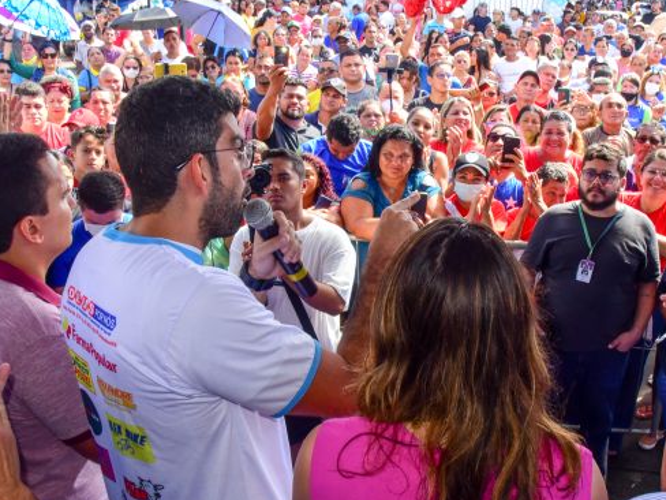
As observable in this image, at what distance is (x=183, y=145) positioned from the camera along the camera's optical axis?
1.73m

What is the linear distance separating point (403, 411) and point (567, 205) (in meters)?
2.63

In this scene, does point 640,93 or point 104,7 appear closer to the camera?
point 640,93

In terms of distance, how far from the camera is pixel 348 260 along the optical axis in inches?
118

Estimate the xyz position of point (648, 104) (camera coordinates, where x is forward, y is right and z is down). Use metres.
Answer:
(7.85, 3.56, -1.64)

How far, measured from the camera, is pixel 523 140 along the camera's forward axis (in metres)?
6.05

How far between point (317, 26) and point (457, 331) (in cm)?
1462

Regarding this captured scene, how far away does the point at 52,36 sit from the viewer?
34.6 feet

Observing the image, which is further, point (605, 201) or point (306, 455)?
point (605, 201)

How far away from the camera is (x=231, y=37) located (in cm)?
1067

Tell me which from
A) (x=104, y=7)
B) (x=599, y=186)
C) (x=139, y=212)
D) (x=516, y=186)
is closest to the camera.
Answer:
(x=139, y=212)

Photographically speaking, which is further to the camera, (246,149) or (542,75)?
(542,75)

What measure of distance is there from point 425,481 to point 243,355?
1.47 ft

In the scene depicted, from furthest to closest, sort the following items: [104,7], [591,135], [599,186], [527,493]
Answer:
[104,7] → [591,135] → [599,186] → [527,493]

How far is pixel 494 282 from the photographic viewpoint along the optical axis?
1362mm

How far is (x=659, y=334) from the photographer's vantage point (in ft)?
14.0

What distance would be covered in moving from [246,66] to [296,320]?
8.81m

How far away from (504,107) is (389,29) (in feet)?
35.7

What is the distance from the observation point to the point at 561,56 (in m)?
12.7

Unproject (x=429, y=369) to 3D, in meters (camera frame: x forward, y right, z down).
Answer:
(1.35, 0.18, 0.22)

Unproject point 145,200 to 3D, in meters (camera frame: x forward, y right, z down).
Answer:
(1.73, -0.43, -0.12)

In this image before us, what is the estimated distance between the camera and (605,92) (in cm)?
790

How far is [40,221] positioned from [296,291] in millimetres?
854
